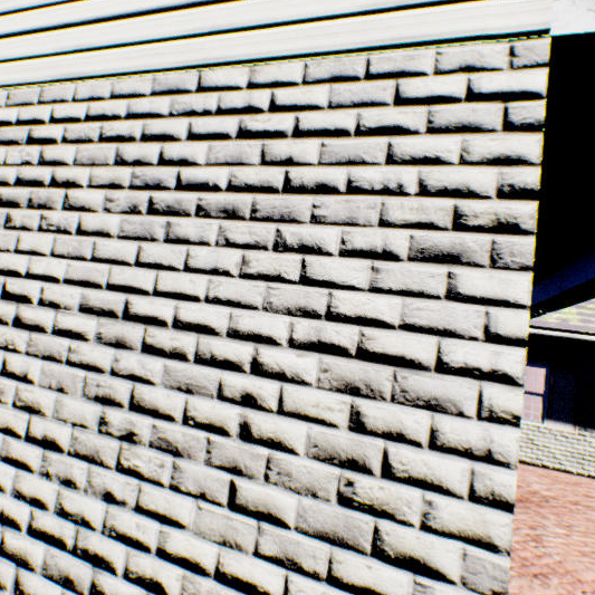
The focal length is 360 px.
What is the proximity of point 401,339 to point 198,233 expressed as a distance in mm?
922

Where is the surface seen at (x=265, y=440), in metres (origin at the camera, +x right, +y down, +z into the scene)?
(-0.11, 0.50, 1.28)

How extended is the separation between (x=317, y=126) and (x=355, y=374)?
96 centimetres

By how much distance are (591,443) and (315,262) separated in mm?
11193

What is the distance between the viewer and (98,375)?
1568mm

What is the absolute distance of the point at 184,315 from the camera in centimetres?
147

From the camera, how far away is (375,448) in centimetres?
115

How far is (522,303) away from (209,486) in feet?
4.05

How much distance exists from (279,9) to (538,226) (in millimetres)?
2388

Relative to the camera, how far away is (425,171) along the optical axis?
1.22 m

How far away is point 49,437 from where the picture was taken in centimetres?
161

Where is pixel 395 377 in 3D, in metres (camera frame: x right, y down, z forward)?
(0.32, 0.26, 1.16)

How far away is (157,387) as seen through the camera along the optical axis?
1.46 meters

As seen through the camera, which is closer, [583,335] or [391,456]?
[391,456]

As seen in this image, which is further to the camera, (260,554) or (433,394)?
(260,554)

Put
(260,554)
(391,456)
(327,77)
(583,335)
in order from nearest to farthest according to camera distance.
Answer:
(391,456) → (260,554) → (327,77) → (583,335)

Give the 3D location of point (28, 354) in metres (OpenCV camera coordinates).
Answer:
(-1.24, 0.26, 1.72)

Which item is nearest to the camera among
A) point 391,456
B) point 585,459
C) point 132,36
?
point 391,456

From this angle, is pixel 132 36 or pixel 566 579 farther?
pixel 566 579

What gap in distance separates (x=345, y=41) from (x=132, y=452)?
1.84m

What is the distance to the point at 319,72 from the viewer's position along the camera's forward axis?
143 centimetres

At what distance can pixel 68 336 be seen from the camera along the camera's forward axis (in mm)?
1658

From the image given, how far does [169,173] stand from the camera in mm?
1609
